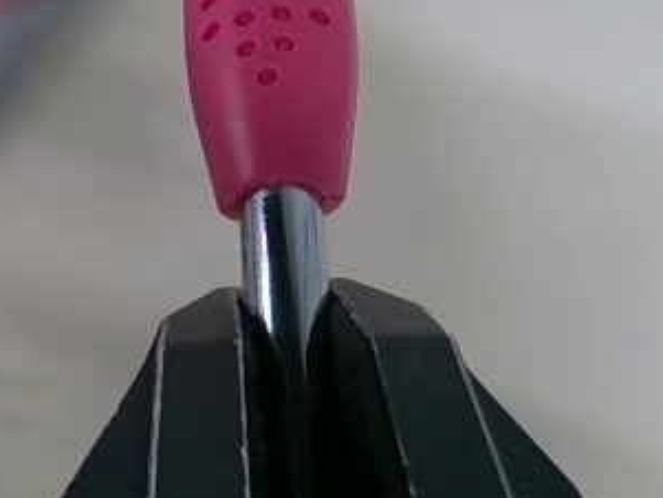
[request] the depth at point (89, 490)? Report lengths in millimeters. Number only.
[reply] 61
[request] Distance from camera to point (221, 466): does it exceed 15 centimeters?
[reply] no
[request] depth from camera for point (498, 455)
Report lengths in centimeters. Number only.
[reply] 6.5
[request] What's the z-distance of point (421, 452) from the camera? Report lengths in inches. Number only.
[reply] 2.5
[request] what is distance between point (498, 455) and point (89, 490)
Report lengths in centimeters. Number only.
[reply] 3.0
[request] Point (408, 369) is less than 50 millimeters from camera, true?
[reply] no
